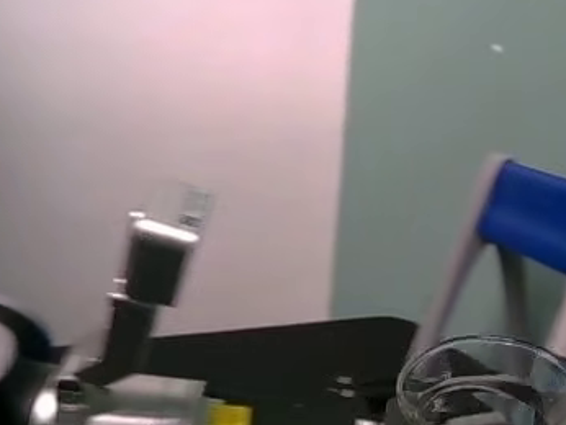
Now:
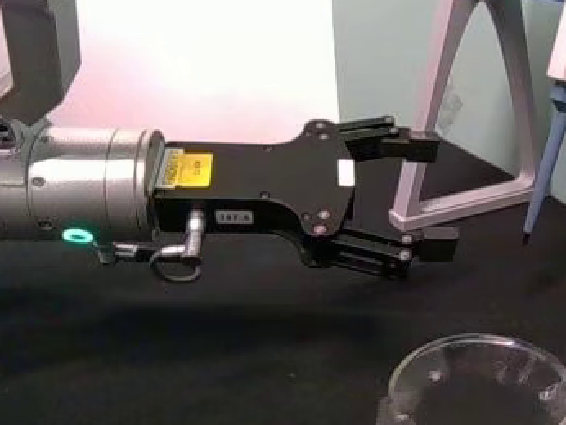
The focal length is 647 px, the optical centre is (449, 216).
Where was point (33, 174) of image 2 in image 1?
out of view
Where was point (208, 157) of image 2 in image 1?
[246, 411]
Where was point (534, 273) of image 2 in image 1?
out of view
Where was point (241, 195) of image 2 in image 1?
out of view
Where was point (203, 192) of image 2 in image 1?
out of view
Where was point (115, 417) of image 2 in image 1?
out of view
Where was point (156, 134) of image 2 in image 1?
[203, 387]
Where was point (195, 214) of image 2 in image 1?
out of view
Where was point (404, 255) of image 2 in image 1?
out of view
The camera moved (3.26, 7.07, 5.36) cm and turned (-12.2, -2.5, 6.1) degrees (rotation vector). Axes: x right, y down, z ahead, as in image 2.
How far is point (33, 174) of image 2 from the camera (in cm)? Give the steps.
Match in image 1: out of view, so can't triangulate
Depth ≈ 28.7 cm
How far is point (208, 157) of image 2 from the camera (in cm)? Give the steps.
Match in image 1: (246, 411)
Lens distortion: small
Corrected for the turn = (246, 411) rotated by (12.2, 2.5, -6.1) degrees = (298, 284)
Disparity in y = 284 - 157 = 127 px
Pixels from centre = 284 - 216 = 68 px
Depth = (focal length * move down - pixels from centre * move ahead) / disparity = (647 * 7.07 - 68 * 5.36) / 127 = (4574.29 - 364.48) / 127 = 4209.81 / 127 = 33.1 cm
